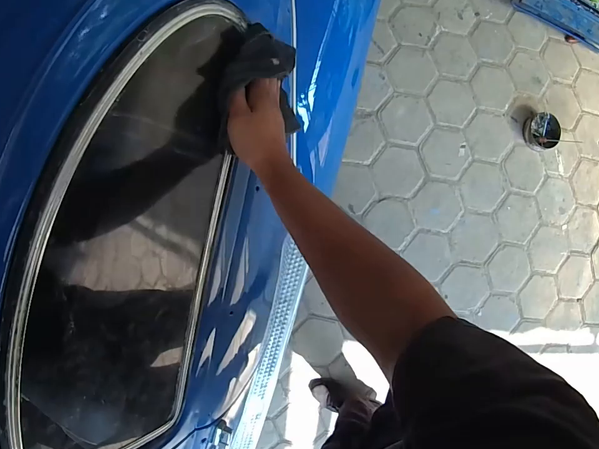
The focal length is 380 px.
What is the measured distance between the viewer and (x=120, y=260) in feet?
7.221

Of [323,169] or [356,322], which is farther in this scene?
[323,169]

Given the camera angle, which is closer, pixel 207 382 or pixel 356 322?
pixel 356 322

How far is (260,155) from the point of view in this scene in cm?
46.8

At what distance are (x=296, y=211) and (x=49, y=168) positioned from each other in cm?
28.0

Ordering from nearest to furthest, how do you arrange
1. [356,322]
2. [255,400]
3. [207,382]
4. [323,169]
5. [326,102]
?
[356,322], [207,382], [326,102], [323,169], [255,400]

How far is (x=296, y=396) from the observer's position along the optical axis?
146.6cm

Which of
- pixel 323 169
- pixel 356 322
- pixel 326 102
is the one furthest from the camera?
pixel 323 169

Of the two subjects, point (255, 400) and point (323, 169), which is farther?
point (255, 400)

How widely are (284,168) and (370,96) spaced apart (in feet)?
3.455

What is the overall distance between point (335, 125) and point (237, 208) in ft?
1.181

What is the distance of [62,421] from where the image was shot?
327 millimetres

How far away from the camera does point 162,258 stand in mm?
1959

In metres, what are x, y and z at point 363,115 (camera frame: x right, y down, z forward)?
(0.244, -0.408, 1.398)

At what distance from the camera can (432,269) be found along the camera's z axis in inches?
54.55

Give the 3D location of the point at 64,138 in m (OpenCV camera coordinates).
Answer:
(-0.204, -0.071, 0.282)

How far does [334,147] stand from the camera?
2.902ft

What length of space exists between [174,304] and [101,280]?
7.245 ft

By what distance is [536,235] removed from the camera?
1.320 m

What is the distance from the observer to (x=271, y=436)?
1.462 m

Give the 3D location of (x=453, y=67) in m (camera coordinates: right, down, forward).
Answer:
(0.614, -0.605, 1.331)

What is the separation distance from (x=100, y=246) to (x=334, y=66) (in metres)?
2.138

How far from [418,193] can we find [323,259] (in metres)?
1.041
